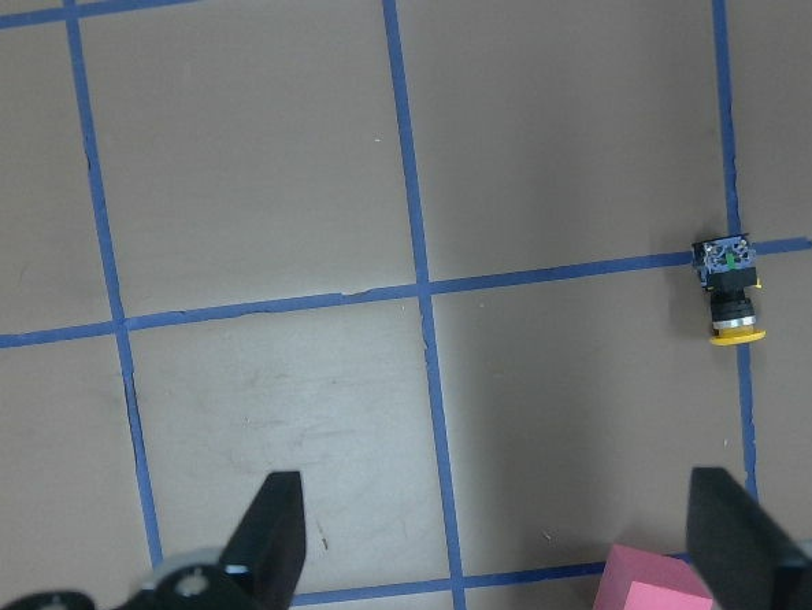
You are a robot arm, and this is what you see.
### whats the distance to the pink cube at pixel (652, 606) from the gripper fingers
The pink cube at pixel (652, 606) is 35.2 centimeters away.

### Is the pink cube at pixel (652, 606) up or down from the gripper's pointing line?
For pointing at the pink cube at pixel (652, 606), the required vertical shift in the gripper's frame is down.

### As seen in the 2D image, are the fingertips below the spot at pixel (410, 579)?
No.

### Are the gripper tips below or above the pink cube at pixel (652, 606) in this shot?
In the shot, the gripper tips are above the pink cube at pixel (652, 606).

